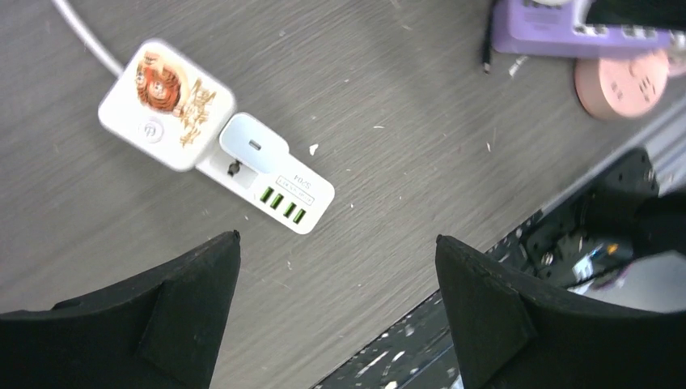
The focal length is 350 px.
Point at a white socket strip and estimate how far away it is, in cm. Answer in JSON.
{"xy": [167, 107], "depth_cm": 19.1}
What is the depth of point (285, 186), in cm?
27.6
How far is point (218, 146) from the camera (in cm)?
25.4
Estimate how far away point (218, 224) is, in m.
0.295
